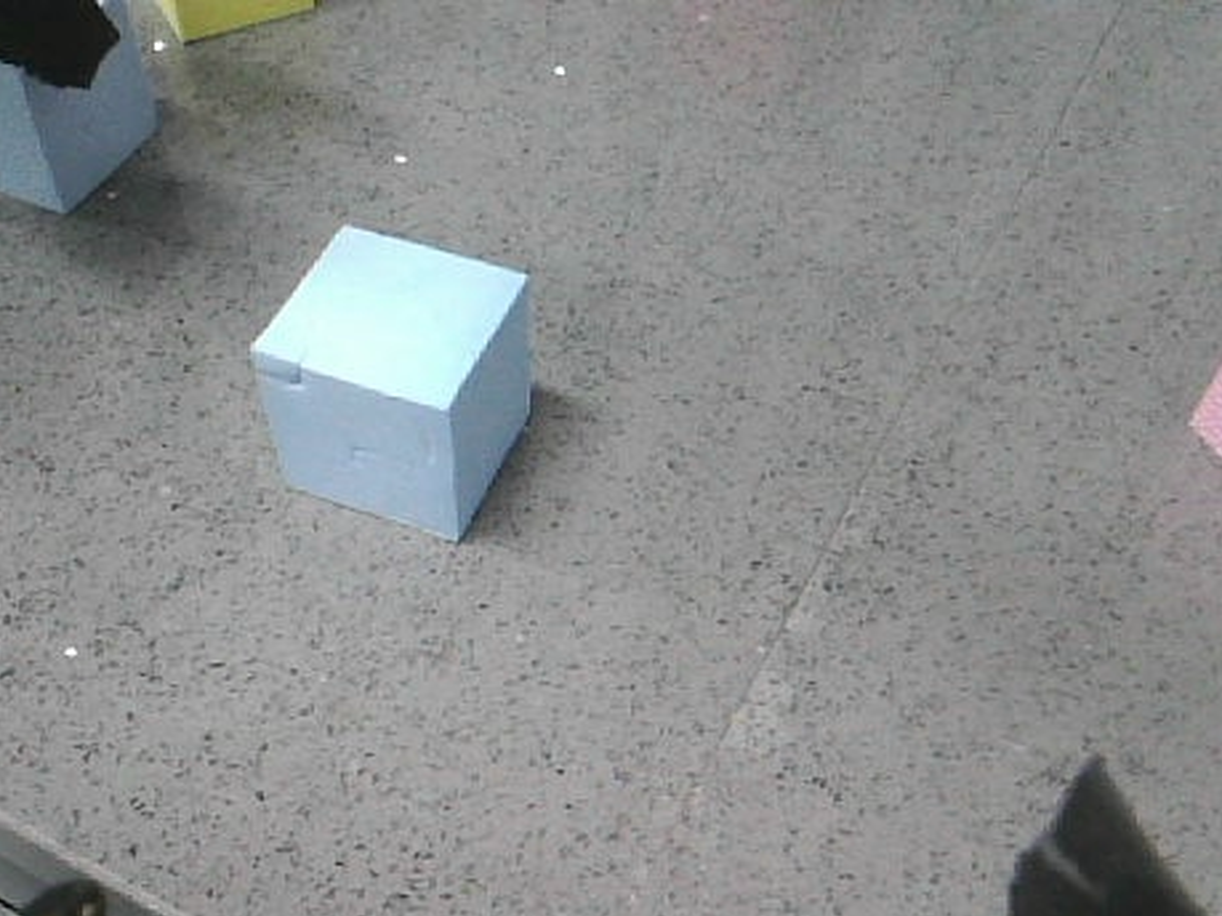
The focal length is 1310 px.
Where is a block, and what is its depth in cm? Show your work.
Location: (395, 371)
Opposite edges: (350, 503), (435, 248)
Size in pixels = √((435 - 350)² + (503 - 248)²) = 269 px
Actual size ≈ 8.1 cm
Distance = focal length × actual size / size in pixels = 1310 × 8.1 / 269 = 39.4 cm
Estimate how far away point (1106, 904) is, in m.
0.101
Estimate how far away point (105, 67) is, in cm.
48.1
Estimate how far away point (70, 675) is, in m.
0.376
